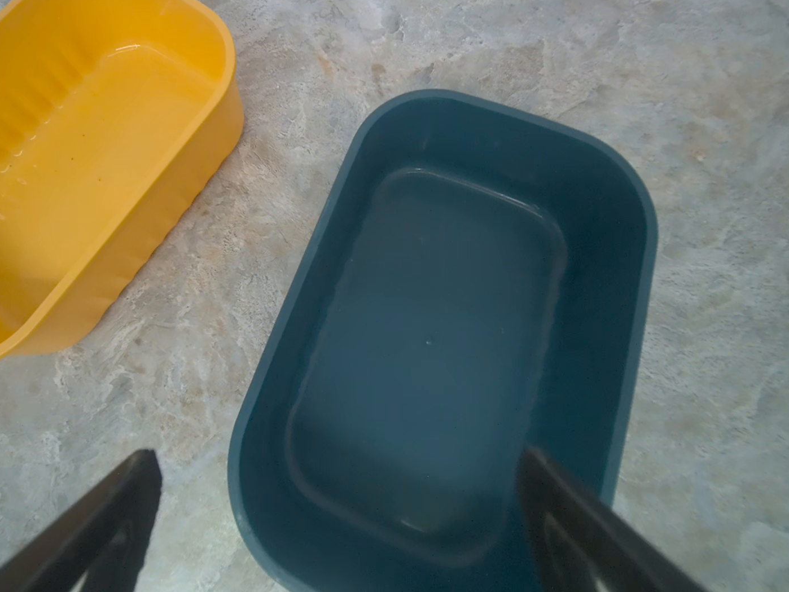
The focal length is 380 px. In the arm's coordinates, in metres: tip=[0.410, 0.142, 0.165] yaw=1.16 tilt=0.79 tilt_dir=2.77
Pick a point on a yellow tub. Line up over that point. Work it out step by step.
Yellow tub: at (11, 196)
Going straight down, the gripper lands at: (344, 422)
Error right in the image ≈ -0.243 m
Error up in the image ≈ 0.145 m
Image right, in the arm's axes = (cos(yaw), sin(yaw)) = (cos(1.16), sin(1.16)) = (0.399, 0.917)
Image up, in the arm's axes = (-sin(yaw), cos(yaw)) = (-0.917, 0.399)
Move = error right · image right + error up · image up = -0.243 · (0.399, 0.917) + 0.145 · (-0.917, 0.399) = (-0.230, -0.165) m
Goal = tip + move = (0.410, 0.142) + (-0.230, -0.165) = (0.180, -0.023) m
Length of the move = √((-0.230)² + (-0.165)²) = 0.283 m
Lined up before the move (within 0.02 m)? 0.283 ≥ 0.02, so no
